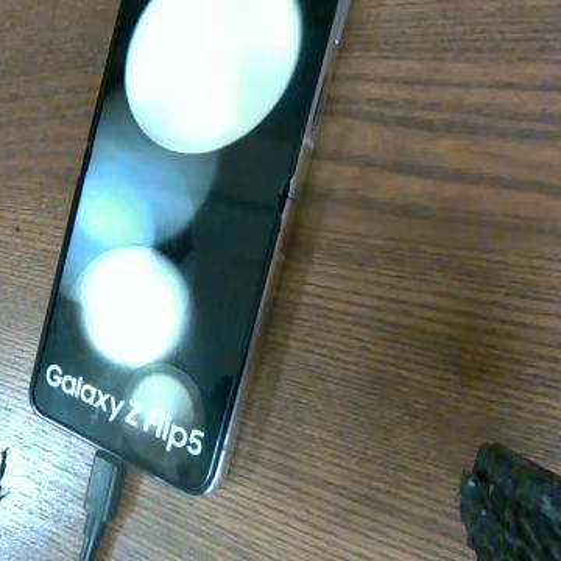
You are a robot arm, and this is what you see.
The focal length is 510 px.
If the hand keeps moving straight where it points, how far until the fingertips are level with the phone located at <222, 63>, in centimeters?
8.2 centimeters

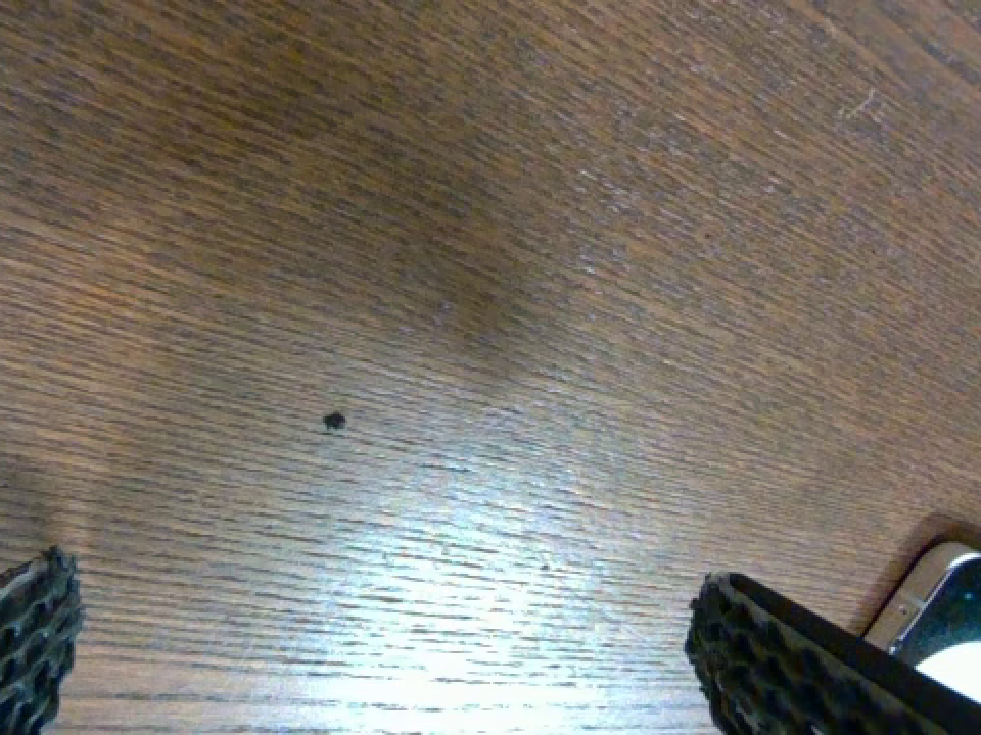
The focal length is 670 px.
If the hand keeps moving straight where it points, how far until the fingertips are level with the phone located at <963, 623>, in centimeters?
5.2 centimeters

